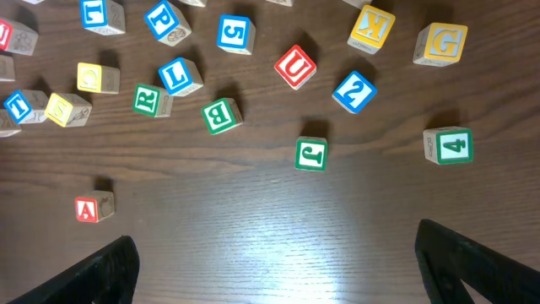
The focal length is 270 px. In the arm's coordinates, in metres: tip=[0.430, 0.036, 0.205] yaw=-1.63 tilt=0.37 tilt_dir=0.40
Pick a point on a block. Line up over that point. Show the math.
Block: at (441, 38)
Spot straight below the gripper: (299, 168)
Error right in the image ≈ 0.122 m
Error up in the image ≈ 0.119 m
Image right, in the arm's axes = (cos(yaw), sin(yaw)) = (cos(-1.63), sin(-1.63)) = (-0.059, -0.998)
Image up, in the arm's axes = (-sin(yaw), cos(yaw)) = (0.998, -0.059)
Move = error right × image right + error up × image up = 0.122 × (-0.059, -0.998) + 0.119 × (0.998, -0.059) = (0.112, -0.129) m
Goal = tip + move = (0.430, 0.036) + (0.112, -0.129) = (0.542, -0.093) m
Distance to move = √(0.112² + (-0.129)²) = 0.171 m
Lined up already (within 0.02 m)? 0.171 ≥ 0.02, so no
